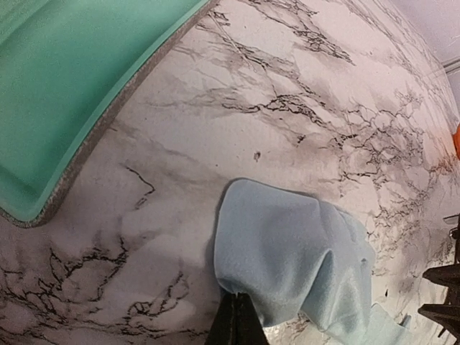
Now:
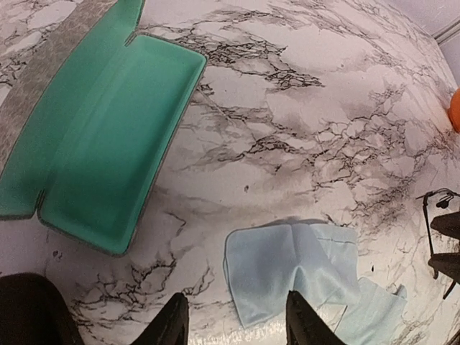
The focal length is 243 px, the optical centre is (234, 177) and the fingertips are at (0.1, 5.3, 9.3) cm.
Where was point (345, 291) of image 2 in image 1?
[360, 320]
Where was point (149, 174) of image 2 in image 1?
[105, 99]
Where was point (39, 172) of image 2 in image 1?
out of view
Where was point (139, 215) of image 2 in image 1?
[74, 159]
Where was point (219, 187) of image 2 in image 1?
[218, 144]
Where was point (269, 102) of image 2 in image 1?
[297, 58]
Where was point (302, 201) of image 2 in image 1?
[326, 192]
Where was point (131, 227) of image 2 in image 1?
[55, 177]
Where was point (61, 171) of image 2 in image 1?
out of view
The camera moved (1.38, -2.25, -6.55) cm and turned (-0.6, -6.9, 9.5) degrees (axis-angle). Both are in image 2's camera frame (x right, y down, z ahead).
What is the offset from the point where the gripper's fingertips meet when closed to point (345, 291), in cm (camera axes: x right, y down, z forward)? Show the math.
In image 1: (360, 320)
Lens distortion: too large to triangulate
Estimated depth ≈ 16.9 cm
Right of the camera ≈ 9.0 cm
Down from the camera ≈ 9.3 cm
From the fingertips = (right, down, depth) − fingertips = (9.0, 9.3, 16.9) − (0.1, 5.3, 9.3) = (8.9, 4.0, 7.6) cm
Between the fingers? no
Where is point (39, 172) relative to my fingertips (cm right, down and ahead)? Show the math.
In image 1: out of view, so can't triangulate
Estimated depth ≈ 10.7 cm
Right of the camera ≈ -11.0 cm
Down from the camera ≈ -0.3 cm
From the fingertips = (right, down, depth) − fingertips = (-11.0, -0.3, 10.7) − (0.1, 5.3, 9.3) = (-11.1, -5.6, 1.4) cm
Between the fingers? no
